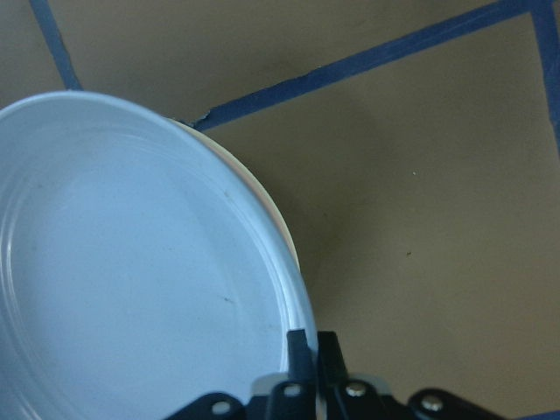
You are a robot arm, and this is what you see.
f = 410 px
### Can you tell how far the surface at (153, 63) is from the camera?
Roughly 225 mm.

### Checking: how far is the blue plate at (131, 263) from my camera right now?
It's roughly 190 mm from the lens.

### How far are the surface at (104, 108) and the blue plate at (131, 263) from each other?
The distance is about 70 mm.

